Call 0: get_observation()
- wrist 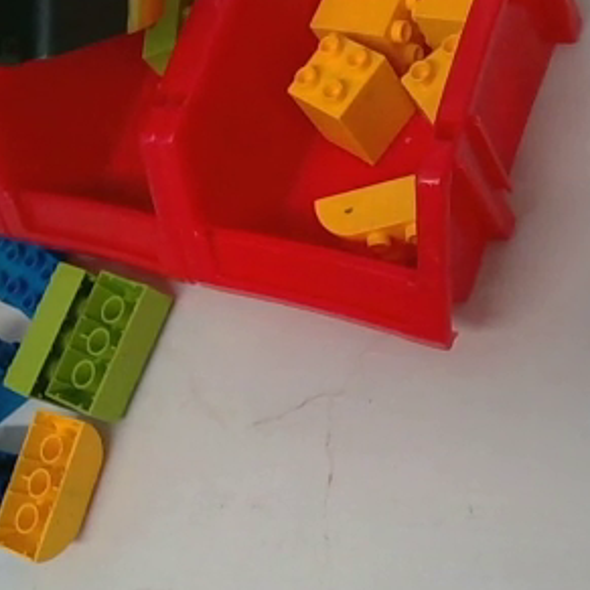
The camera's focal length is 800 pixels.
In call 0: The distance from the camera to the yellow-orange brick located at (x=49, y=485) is 0.35 m.
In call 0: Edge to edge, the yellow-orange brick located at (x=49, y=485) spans 0.04 m.
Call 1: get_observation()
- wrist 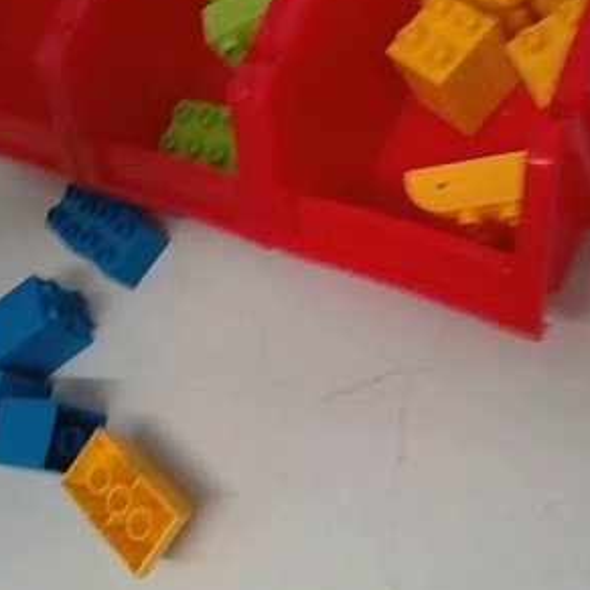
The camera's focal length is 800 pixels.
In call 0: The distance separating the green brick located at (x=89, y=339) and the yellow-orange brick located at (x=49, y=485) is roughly 0.07 m.
